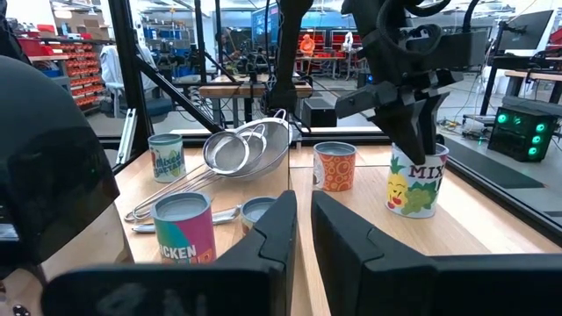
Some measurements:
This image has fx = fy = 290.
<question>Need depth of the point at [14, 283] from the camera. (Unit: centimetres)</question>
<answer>11.3 cm</answer>
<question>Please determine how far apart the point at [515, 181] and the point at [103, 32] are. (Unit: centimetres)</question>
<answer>531.2 cm</answer>
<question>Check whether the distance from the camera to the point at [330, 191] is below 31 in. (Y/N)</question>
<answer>Y</answer>
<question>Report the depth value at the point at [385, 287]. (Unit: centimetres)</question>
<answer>5.3 cm</answer>
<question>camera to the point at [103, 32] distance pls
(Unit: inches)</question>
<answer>158.5 in</answer>
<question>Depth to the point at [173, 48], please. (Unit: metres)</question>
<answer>3.907 m</answer>
